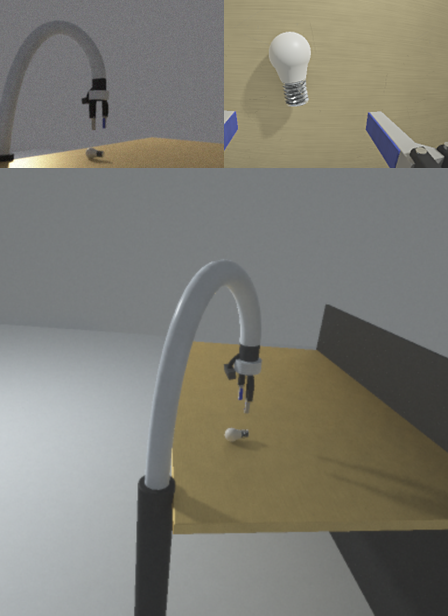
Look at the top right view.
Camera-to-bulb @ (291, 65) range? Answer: About 170 mm
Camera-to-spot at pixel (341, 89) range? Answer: About 230 mm
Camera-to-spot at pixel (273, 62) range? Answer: About 173 mm
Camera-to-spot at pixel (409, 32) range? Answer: About 228 mm
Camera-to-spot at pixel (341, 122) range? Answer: About 244 mm
